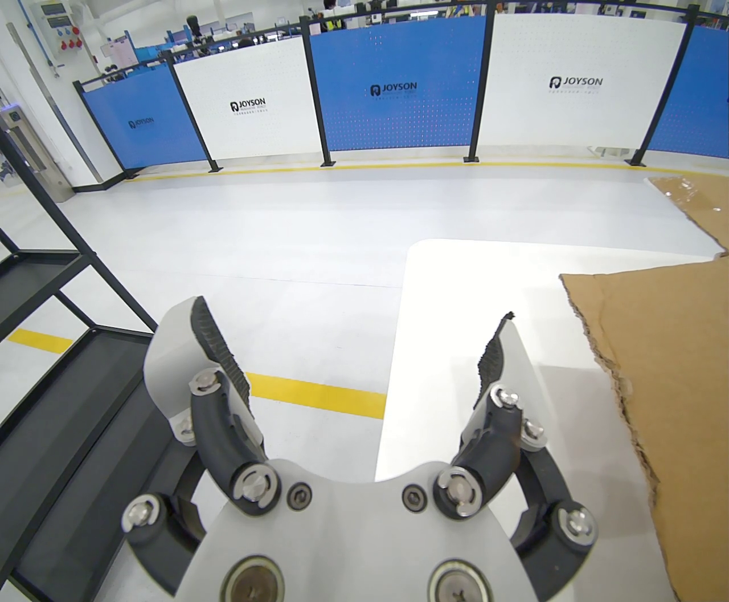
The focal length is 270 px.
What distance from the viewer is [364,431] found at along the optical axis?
988mm

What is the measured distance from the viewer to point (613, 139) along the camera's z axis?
2.166 m

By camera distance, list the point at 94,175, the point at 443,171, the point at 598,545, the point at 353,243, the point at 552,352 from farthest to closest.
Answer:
the point at 94,175, the point at 443,171, the point at 353,243, the point at 552,352, the point at 598,545

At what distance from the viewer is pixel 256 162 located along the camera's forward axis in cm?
295.3

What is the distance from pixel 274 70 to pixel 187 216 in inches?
59.12

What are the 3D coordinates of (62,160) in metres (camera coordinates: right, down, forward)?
(-3.498, -1.771, 2.952)

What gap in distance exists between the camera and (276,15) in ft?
9.789

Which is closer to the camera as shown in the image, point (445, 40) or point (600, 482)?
point (600, 482)

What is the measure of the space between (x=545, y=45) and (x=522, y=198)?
1195 millimetres

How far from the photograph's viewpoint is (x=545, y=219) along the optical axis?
173.8 cm

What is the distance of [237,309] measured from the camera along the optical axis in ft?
4.775

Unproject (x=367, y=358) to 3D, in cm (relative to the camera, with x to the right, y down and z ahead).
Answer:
(6.0, 21.9, 118.1)

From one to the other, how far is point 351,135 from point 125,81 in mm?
2453

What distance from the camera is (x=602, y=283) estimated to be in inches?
7.25

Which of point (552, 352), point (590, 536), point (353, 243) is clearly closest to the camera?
point (590, 536)

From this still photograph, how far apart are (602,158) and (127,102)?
4.812m

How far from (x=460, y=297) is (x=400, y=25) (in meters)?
2.648

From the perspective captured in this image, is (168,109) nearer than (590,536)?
No

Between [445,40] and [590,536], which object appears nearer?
[590,536]

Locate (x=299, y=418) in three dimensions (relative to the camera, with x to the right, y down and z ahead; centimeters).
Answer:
(-20.6, 42.3, 103.8)

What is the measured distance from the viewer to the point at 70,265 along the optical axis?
60.2 cm

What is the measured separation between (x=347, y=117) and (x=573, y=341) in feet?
9.271

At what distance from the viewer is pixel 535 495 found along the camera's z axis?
0.078 m
